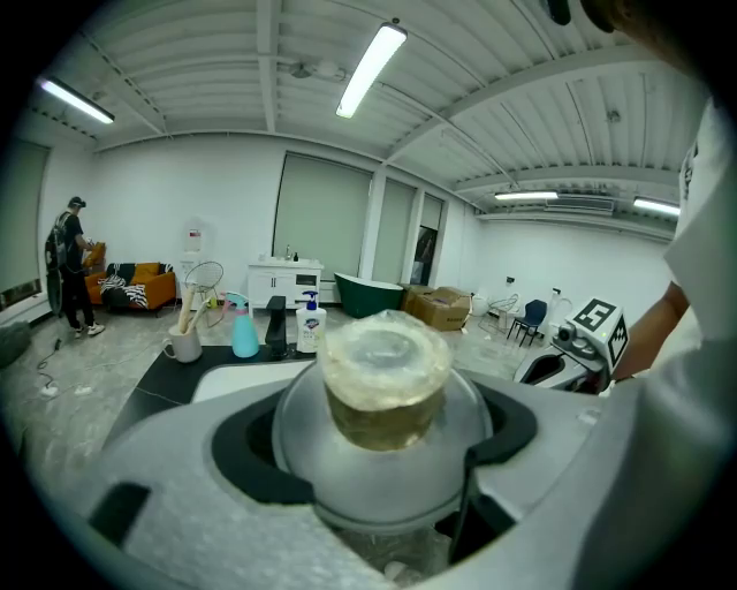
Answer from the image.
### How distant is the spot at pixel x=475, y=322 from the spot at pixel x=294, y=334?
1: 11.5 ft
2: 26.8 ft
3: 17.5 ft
1

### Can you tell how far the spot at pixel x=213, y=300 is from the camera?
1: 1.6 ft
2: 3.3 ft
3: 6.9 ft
3

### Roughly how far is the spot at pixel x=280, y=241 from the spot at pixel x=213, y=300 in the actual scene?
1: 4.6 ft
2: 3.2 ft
1

